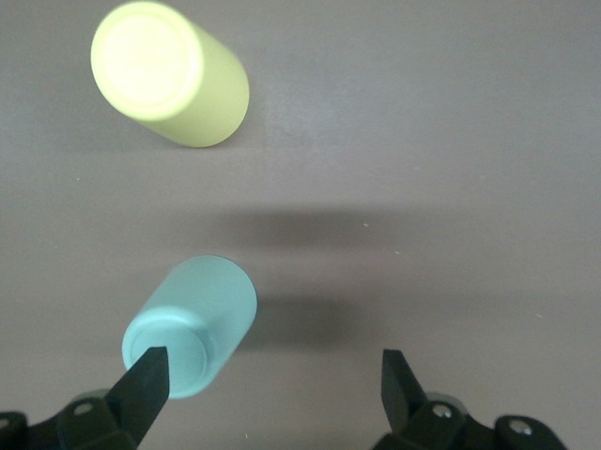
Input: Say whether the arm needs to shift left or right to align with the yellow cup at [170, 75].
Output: left
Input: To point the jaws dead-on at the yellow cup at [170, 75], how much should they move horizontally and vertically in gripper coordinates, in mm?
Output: left 53, up 131
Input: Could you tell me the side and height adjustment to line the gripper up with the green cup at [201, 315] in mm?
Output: left 45, up 6
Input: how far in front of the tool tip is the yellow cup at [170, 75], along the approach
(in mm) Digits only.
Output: 27
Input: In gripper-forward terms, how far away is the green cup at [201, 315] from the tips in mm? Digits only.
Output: 40
